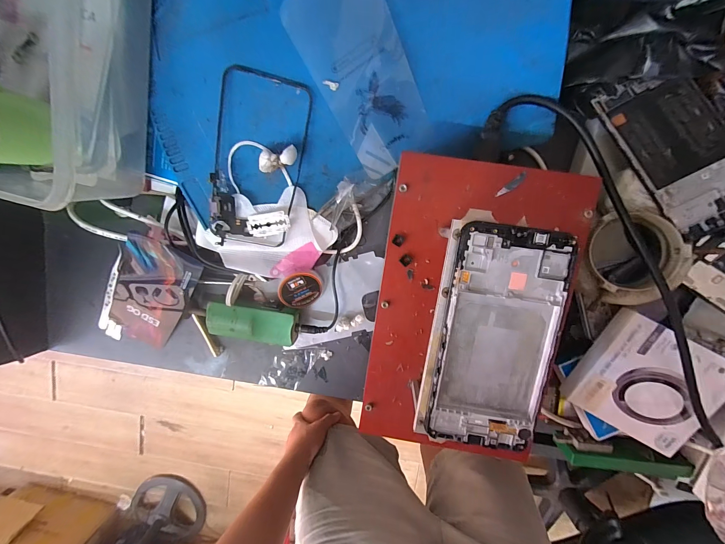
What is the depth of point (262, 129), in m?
0.28
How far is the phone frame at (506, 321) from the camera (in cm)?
20.9
